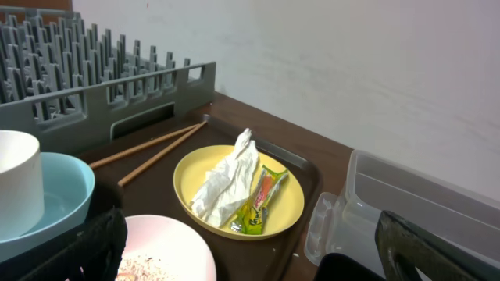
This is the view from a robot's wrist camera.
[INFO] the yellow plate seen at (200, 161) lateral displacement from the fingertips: 0.076 m left
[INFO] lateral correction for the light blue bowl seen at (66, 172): left
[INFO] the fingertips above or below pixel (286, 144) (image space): below
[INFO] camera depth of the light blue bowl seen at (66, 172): 0.282 m
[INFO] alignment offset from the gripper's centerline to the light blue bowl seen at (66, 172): 0.204 m left, 0.080 m down
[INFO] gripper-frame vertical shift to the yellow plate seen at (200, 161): 0.125 m down
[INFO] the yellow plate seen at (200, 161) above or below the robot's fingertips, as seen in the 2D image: above
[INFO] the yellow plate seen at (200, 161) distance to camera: 0.397 m
